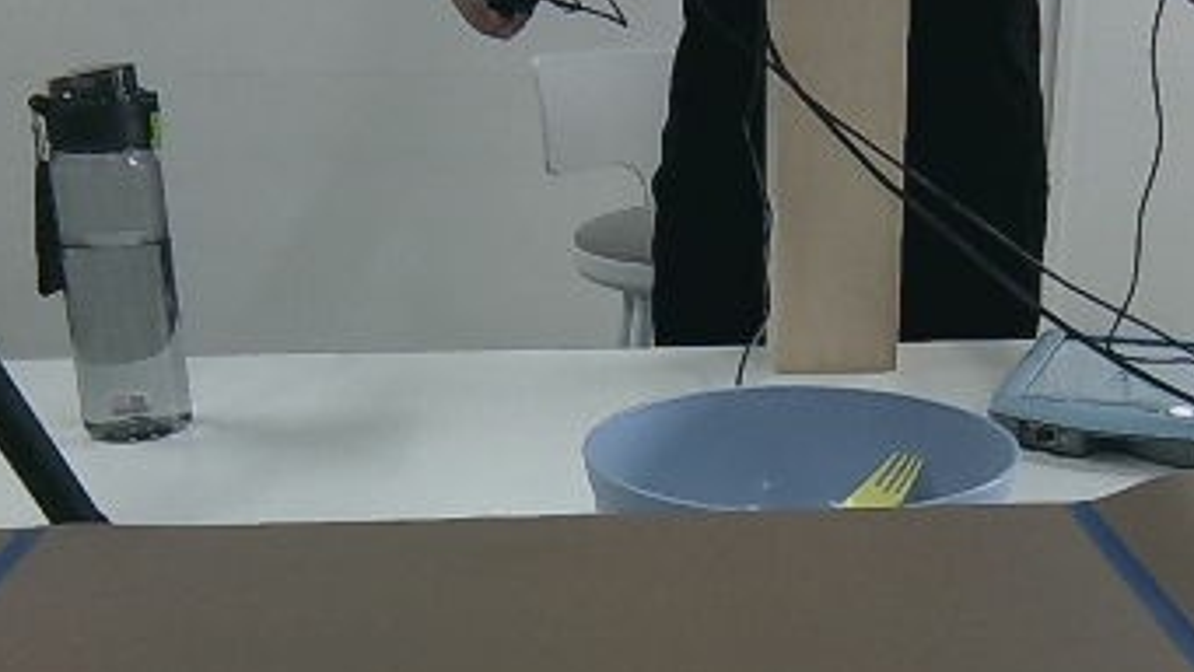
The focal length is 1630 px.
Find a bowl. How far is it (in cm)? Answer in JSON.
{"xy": [768, 446], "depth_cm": 80.8}
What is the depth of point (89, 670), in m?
0.499
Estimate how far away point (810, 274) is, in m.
1.193
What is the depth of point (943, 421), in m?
0.790
